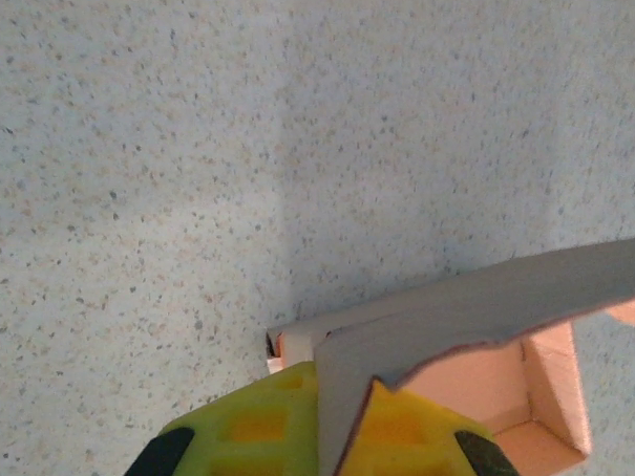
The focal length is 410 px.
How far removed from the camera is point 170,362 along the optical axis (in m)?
0.214

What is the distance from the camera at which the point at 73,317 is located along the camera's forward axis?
0.679 ft

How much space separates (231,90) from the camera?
0.245 m

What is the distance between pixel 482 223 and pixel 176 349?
205 millimetres

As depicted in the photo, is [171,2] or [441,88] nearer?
[171,2]

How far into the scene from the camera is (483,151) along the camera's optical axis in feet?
0.923

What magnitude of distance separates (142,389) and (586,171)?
0.330m

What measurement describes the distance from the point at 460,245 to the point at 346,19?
0.554 feet

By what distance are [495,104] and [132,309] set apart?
0.272 metres

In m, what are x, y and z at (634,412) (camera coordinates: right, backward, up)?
(0.217, -0.277, -0.119)

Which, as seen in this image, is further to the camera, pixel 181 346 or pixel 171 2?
pixel 171 2

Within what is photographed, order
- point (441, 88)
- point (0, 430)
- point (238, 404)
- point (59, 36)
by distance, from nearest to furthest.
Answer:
point (238, 404) < point (0, 430) < point (59, 36) < point (441, 88)

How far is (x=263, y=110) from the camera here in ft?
0.814

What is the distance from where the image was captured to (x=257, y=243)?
0.235 metres

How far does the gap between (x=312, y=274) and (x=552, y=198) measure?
0.606ft

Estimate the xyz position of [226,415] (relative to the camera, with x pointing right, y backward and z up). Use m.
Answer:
(-0.015, -0.067, -0.029)

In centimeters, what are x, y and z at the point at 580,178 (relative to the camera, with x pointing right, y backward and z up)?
(19.4, -29.8, 4.4)

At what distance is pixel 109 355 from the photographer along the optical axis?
8.19 inches

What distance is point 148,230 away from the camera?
222 mm

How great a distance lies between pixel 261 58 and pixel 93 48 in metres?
0.096

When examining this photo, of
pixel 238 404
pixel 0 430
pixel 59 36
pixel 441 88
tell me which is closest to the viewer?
pixel 238 404

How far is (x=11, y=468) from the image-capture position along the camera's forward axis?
19.1cm

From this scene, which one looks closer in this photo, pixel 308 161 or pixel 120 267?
pixel 120 267
